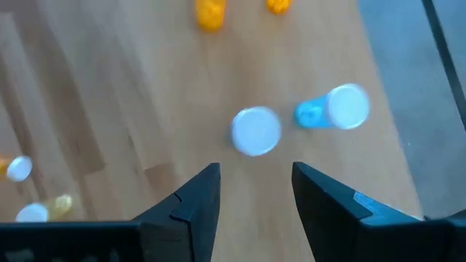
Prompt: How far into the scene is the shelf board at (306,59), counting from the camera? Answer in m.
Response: 0.202 metres

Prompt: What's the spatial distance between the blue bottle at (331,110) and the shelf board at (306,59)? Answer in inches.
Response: 3.1 inches

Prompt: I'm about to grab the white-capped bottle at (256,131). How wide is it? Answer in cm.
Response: 2.9 centimetres

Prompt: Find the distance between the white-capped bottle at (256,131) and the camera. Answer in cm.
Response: 13.3 centimetres

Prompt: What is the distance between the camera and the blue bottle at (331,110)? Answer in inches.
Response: 5.5 inches

